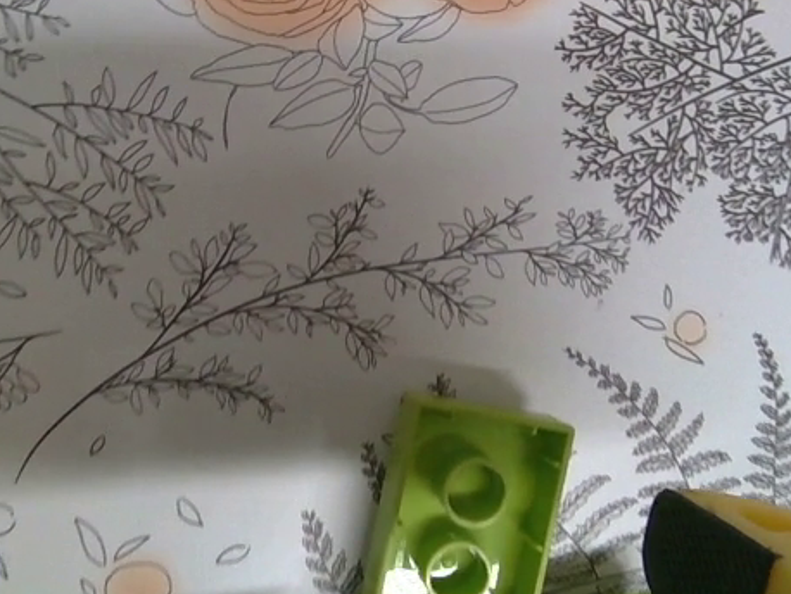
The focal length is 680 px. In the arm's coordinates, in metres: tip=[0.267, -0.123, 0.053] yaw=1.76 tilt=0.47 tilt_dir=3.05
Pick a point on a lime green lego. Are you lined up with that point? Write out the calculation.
Lime green lego: pixel (465, 518)
Where the gripper would land: (288, 451)
Gap right in the image ≈ 0.032 m
Gap up in the image ≈ -0.011 m
Image right, in the arm's axes = (cos(yaw), sin(yaw)) = (cos(1.76), sin(1.76)) = (-0.188, 0.982)
Image up, in the arm's axes = (-sin(yaw), cos(yaw)) = (-0.982, -0.188)
Move = gap right * image right + gap up * image up = 0.032 * (-0.188, 0.982) + (-0.011) * (-0.982, -0.188) = (0.005, 0.033) m
New position = tip + move = (0.267, -0.123) + (0.005, 0.033) = (0.272, -0.090) m
Length of the move = sqrt(0.005^2 + 0.033^2) = 0.033 m
Lined up (within 0.02 m)? 0.033 >= 0.02, so no
